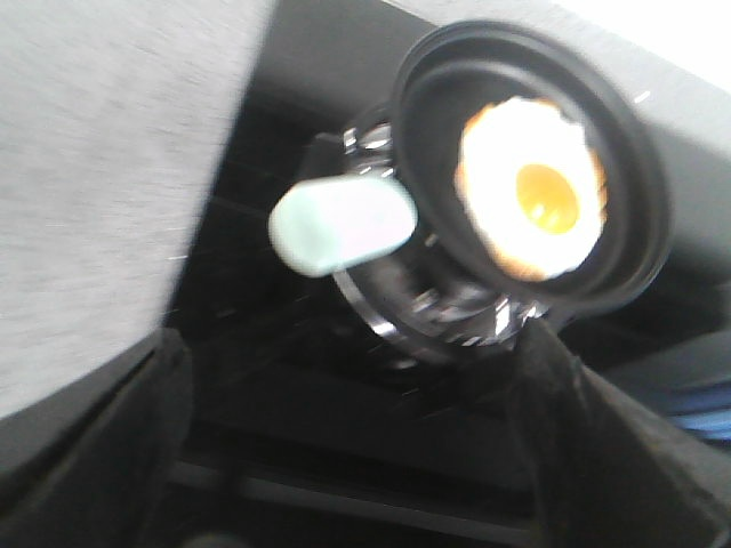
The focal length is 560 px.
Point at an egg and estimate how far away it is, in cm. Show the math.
Location: (529, 177)
Endpoints: (497, 105), (569, 270)
Size in pixels = sqrt((569 - 497)**2 + (270 - 105)**2) = 180 px
Real size ~ 10.0 cm
Depth = focal length * real size / size in pixels = 560 * 10.0 / 180 = 31.1 cm
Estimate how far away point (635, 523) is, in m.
0.07
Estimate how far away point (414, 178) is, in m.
0.25
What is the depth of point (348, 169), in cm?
28.3
